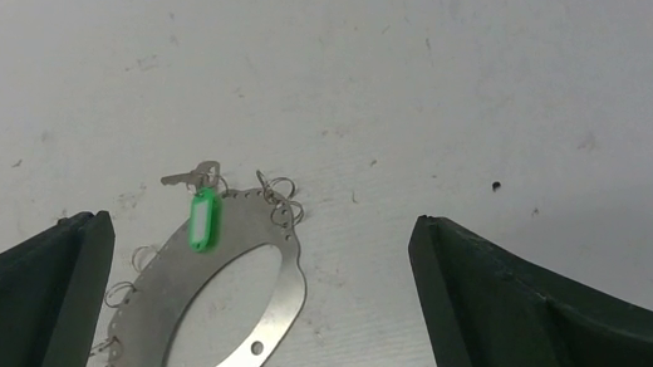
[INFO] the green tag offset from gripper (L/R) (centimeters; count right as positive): -5
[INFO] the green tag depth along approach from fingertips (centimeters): 16
